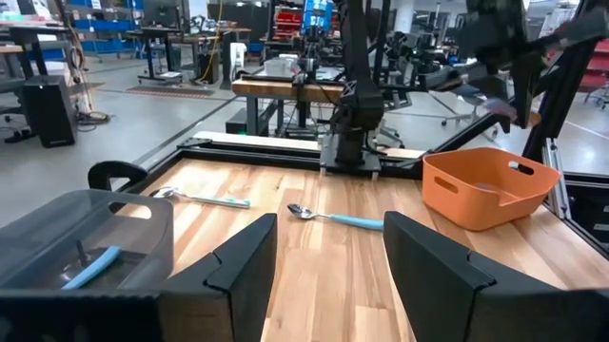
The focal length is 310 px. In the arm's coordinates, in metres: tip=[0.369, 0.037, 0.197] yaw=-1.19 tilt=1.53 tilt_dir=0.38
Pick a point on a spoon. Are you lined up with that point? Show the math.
Spoon: pixel (301, 212)
Spot straight below the gripper: below the picture
Error right in the picture ≈ -0.010 m
Error up in the picture ≈ 0.344 m
Picture right, in the arm's axes = (cos(yaw), sin(yaw)) = (cos(-1.19), sin(-1.19)) = (0.372, -0.928)
Picture up, in the arm's axes = (-sin(yaw), cos(yaw)) = (0.928, 0.372)
Move = error right * picture right + error up * picture up = -0.010 * (0.372, -0.928) + 0.344 * (0.928, 0.372) = (0.316, 0.137) m
Goal = tip + move = (0.369, 0.037) + (0.316, 0.137) = (0.685, 0.174) m
Length of the move = sqrt(0.316^2 + 0.137^2) = 0.344 m
Lined up (within 0.02 m)? 0.344 >= 0.02, so no
